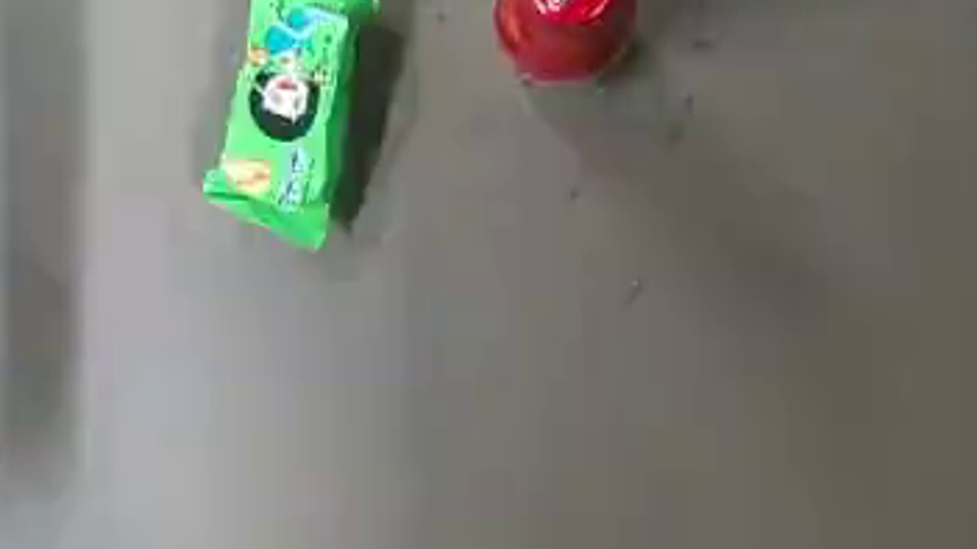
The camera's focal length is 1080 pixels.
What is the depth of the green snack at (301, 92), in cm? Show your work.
Real size ≈ 5.0 cm
Edge pixels: (239, 76), (346, 104)
Size in pixels = √((346 − 239)² + (104 − 76)²) = 111 px
Distance = focal length × real size ÷ size in pixels = 1080 × 5.0 ÷ 111 = 48.6 cm
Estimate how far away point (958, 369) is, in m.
0.51
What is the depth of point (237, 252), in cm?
52.4
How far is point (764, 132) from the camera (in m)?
0.50
